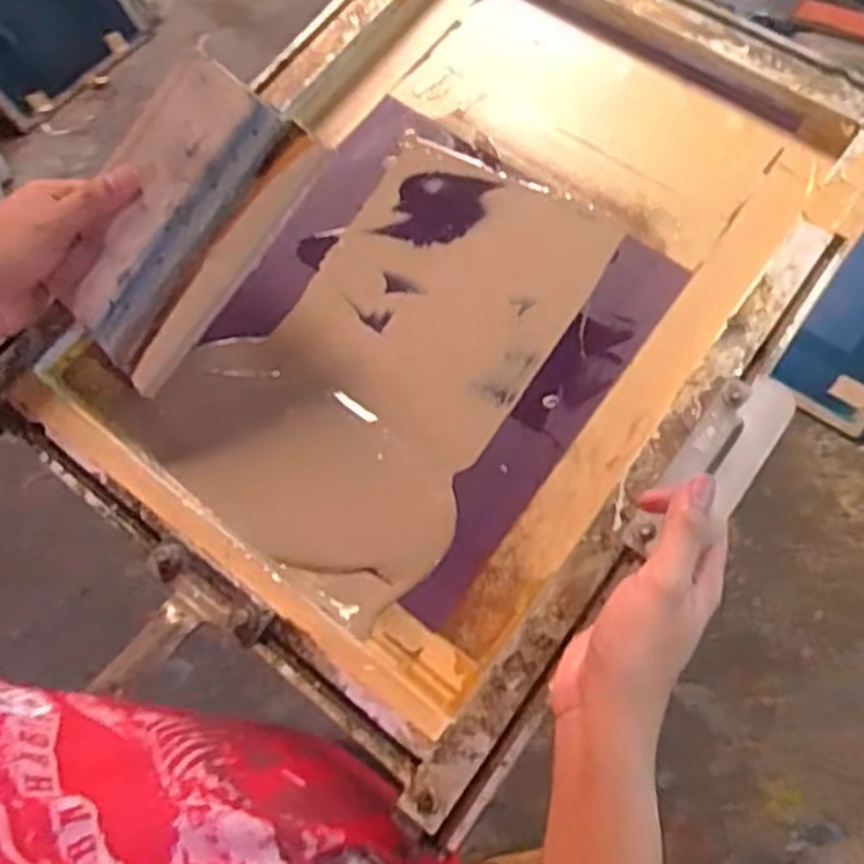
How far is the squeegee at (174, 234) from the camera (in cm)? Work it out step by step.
Endpoints: (266, 101), (92, 340)
Real size ≈ 17.9 cm
Size in the image = √((266 - 92)² + (340 - 101)²) = 296 px
Focal length ≈ 830 px
Distance from the camera = focal length × real size / size in the image = 830 × 17.9 / 296 = 50.2 cm
